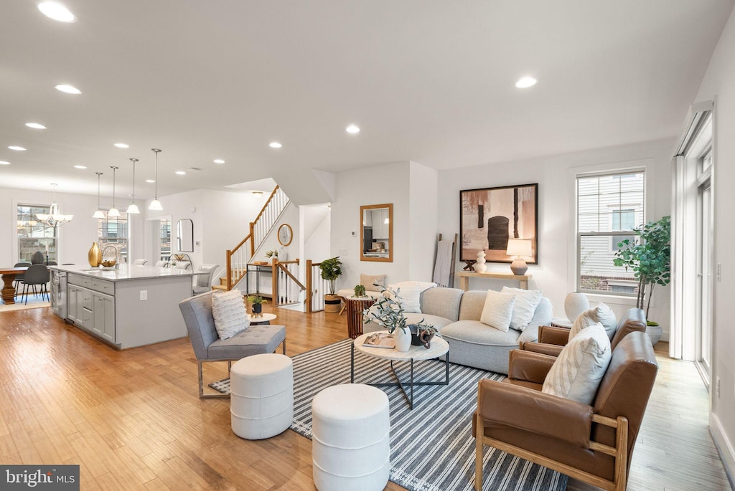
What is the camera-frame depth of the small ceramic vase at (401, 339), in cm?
291.4
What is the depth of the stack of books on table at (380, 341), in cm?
316.6
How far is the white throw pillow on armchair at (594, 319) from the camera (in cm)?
248.4
